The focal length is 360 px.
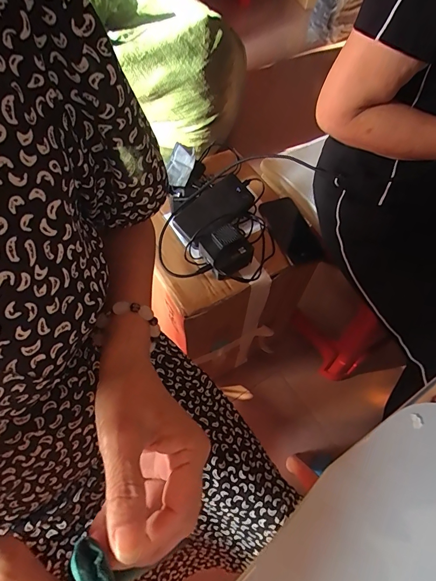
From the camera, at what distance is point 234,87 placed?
1059 millimetres

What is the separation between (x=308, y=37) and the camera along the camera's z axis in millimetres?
1713

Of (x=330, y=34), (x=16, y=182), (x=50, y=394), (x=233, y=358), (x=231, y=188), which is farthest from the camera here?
(x=330, y=34)

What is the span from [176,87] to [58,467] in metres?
0.92

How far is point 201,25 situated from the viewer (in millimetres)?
917

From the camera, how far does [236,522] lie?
479 millimetres

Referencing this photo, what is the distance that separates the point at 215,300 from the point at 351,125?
1.090 ft

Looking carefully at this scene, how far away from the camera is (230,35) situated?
100.5cm

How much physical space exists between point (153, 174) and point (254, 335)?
585mm

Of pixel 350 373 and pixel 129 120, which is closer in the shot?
pixel 129 120

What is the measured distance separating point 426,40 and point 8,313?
18.69 inches

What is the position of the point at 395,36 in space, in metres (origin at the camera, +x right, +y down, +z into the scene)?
(0.216, -0.309, 0.438)

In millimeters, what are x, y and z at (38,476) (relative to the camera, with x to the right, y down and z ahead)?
(-170, 176, 342)

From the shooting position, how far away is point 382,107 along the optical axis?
471 millimetres

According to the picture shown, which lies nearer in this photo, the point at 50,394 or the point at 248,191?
the point at 50,394

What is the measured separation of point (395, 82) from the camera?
450 mm

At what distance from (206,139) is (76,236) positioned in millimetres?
975

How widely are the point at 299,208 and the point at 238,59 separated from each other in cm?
60.6

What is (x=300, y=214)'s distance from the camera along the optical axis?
72.9cm

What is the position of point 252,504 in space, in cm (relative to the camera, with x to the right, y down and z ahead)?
(4.5, 27.8, 46.7)

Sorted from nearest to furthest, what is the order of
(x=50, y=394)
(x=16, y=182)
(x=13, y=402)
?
1. (x=16, y=182)
2. (x=13, y=402)
3. (x=50, y=394)

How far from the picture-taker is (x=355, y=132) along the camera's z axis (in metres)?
0.50
